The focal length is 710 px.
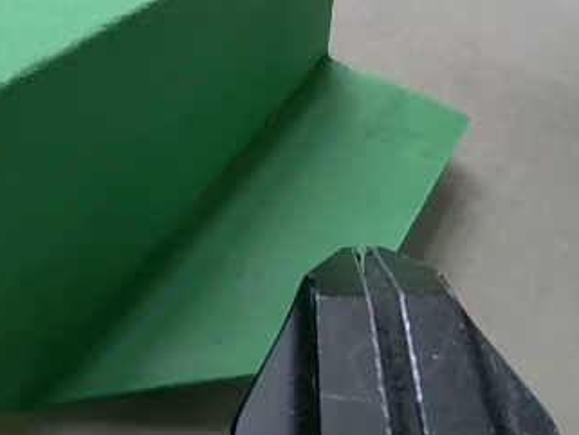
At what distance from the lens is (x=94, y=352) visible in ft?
0.338

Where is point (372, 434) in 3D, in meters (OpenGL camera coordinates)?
(0.007, -0.019, -0.060)

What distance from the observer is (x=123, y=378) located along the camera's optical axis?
0.101m

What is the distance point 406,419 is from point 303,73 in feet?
0.343

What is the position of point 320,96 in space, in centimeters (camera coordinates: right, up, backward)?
(0.7, 2.6, -15.5)

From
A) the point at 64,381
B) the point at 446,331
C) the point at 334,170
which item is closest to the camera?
the point at 446,331

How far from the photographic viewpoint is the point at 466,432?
0.061 meters

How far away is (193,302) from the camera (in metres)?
0.111

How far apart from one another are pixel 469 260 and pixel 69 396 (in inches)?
3.23

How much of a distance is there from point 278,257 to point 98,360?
0.034m

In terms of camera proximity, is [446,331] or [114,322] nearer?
[446,331]

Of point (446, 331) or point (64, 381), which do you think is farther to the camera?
point (64, 381)

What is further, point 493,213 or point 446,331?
point 493,213

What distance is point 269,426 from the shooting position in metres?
0.063

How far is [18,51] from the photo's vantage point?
0.085m

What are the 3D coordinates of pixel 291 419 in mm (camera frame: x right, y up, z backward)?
(0, -18, -63)

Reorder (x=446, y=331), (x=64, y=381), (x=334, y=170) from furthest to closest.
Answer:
(x=334, y=170)
(x=64, y=381)
(x=446, y=331)

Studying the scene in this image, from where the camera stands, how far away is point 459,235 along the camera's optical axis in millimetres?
147

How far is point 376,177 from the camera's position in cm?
14.0

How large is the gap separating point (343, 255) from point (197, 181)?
1.78 inches

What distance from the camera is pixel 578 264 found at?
15.7 cm

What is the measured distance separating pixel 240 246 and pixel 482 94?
3.73 inches

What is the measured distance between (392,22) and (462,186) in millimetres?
58
